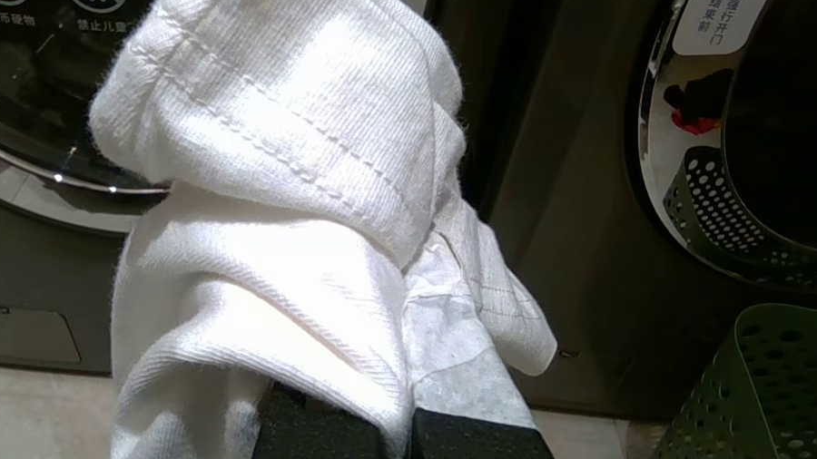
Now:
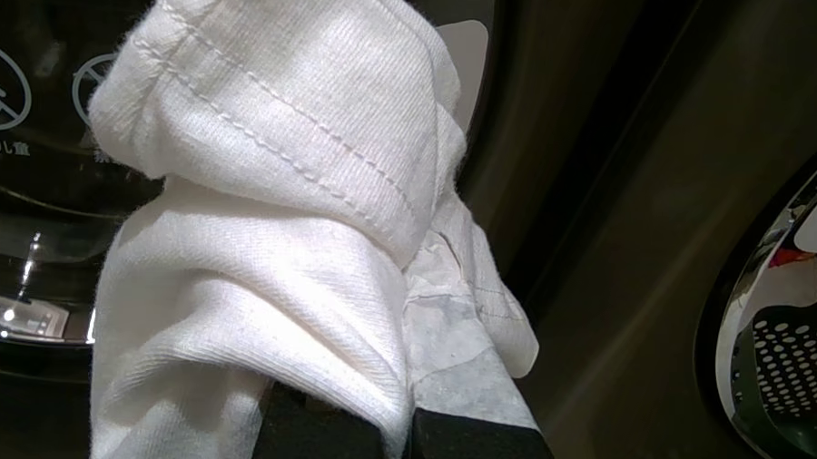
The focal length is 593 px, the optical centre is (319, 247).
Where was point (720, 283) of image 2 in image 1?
[630, 94]
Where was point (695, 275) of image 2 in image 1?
[612, 90]
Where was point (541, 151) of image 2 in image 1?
[487, 2]
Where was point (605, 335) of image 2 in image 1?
[556, 156]
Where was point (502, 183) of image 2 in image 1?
[461, 29]
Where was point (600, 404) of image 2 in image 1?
[563, 223]
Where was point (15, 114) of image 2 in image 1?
out of view
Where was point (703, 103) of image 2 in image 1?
out of view
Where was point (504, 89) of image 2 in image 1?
out of view
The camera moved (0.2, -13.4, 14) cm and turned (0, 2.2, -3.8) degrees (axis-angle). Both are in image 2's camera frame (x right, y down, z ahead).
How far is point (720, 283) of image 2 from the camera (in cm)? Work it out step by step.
Same point in image 1: (630, 94)
Lens distortion: small
Without the rotation = (630, 94) rotated by (0, -2.2, 3.8) degrees = (611, 117)
Shift in y = 117 - 283 = -166 px
Pixels from centre = 117 - 247 = -130 px
Depth = (focal length * move down - pixels from centre * move ahead) / shift = (593 * (-13.4) - (-130) * 14) / (-166) = (-7946.2 - (-1820)) / (-166) = -6126.2 / (-166) = 36.9 cm
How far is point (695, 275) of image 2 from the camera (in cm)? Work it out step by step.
Same point in image 1: (612, 90)
Lens distortion: small
Without the rotation = (612, 90) rotated by (0, -2.2, 3.8) degrees = (594, 112)
Shift in y = 112 - 275 = -163 px
Pixels from centre = 112 - 247 = -135 px
Depth = (focal length * move down - pixels from centre * move ahead) / shift = (593 * (-13.4) - (-135) * 14) / (-163) = (-7946.2 - (-1890)) / (-163) = -6056.2 / (-163) = 37.2 cm
